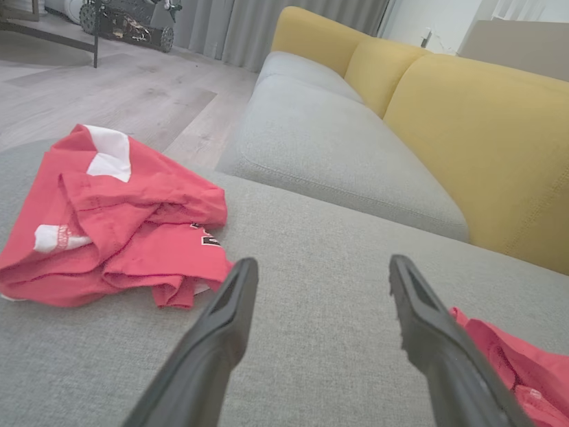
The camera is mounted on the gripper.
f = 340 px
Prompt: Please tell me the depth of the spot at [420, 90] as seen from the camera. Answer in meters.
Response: It's about 1.278 m away.

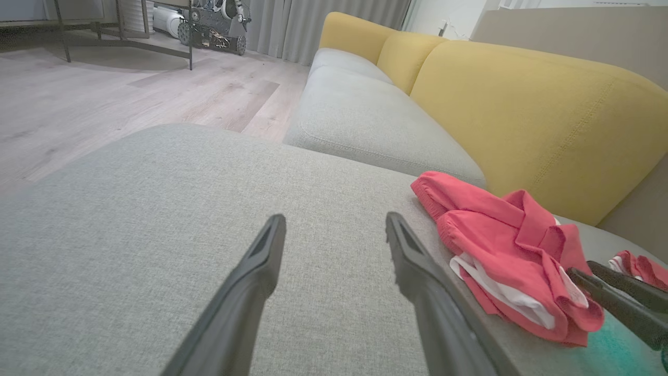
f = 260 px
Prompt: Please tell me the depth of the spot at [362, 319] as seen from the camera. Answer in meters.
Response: It's about 0.202 m away.

